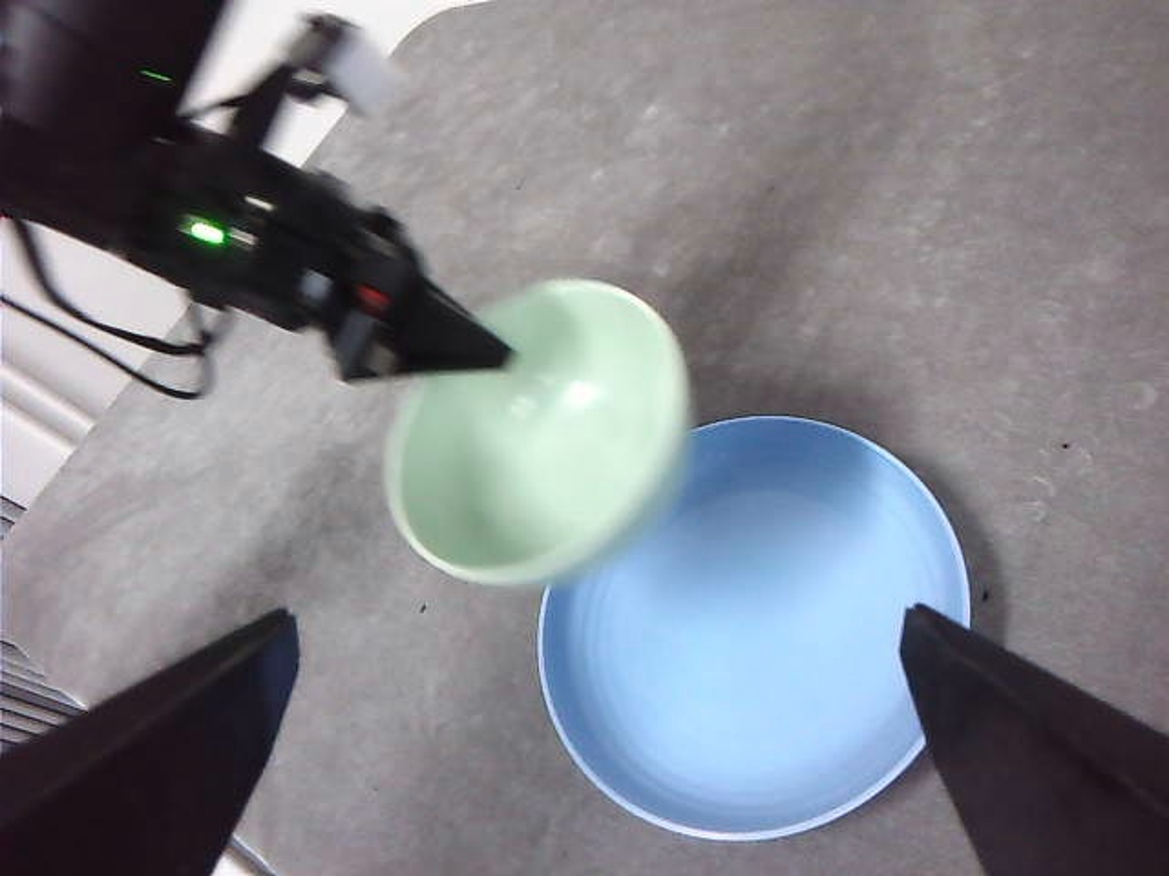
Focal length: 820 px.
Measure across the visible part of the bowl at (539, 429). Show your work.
Physical size ≈ 14.3 cm
Opposite edges: (427, 559), (657, 314)
Size in pixels = √((657 - 427)² + (559 - 314)²) = 336 px
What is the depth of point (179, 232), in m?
0.30
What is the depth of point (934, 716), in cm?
11.1
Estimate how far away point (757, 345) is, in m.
0.49
